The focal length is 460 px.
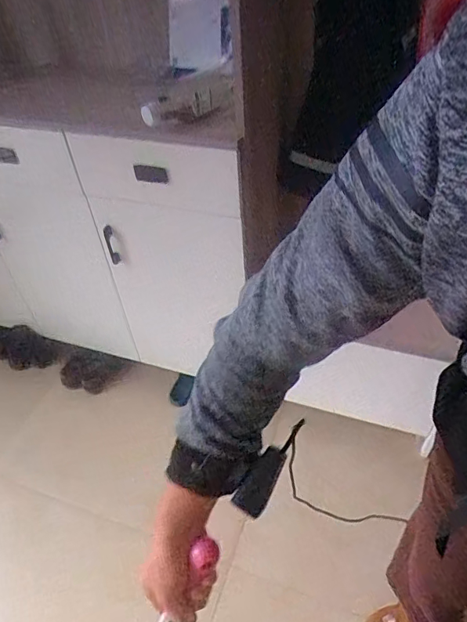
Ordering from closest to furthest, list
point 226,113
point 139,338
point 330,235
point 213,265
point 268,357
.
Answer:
point 330,235
point 268,357
point 226,113
point 213,265
point 139,338

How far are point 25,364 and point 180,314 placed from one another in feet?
2.191

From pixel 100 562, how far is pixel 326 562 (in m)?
0.609

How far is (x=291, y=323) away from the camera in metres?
0.350

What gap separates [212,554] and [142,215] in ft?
2.659

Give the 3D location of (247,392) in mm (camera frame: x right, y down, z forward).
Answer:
(13, 75, 423)

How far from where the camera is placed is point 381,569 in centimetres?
122.3

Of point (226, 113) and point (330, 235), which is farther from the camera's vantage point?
point (226, 113)

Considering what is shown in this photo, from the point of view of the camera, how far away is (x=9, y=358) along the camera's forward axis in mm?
1702

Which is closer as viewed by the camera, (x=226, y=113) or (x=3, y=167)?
(x=226, y=113)

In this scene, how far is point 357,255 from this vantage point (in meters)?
0.285

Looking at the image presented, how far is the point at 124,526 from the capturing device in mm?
1293

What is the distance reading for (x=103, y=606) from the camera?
118.0cm

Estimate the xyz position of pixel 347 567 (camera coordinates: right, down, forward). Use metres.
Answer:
(0.305, 0.687, 1.228)

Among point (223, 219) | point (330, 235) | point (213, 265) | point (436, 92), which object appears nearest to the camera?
point (436, 92)

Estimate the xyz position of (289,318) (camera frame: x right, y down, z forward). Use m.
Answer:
(0.043, 0.006, 0.349)

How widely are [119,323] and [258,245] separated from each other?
1.946 ft

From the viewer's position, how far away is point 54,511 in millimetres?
1293

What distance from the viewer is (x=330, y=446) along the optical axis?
4.398 feet

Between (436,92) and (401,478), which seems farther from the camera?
(401,478)

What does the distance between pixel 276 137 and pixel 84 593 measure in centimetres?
122.5

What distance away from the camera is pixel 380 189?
9.68 inches

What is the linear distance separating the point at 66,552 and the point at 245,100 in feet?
3.994
